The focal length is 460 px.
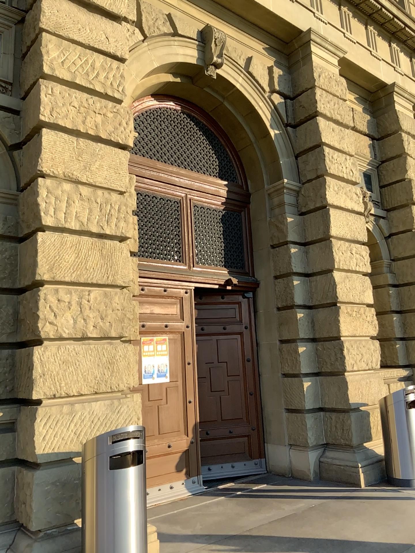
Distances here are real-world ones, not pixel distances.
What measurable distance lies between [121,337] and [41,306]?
83cm

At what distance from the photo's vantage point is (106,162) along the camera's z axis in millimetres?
4738

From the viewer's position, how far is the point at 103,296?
4.43 metres

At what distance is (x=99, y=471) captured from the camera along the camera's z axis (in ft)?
11.2

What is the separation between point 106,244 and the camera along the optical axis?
14.9 feet

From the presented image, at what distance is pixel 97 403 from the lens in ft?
13.7

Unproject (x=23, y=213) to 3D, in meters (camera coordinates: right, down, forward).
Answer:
(-1.85, -0.57, 4.65)

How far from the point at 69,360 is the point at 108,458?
3.29 feet

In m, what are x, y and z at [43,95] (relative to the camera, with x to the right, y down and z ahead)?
(-1.55, -1.67, 4.36)

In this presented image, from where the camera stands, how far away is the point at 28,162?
4.69m

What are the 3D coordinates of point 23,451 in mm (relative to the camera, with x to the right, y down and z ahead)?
(-1572, 1557, 3955)

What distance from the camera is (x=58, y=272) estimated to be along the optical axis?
4141 millimetres

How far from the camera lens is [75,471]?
12.8ft

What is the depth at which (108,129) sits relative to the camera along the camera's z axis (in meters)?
4.80
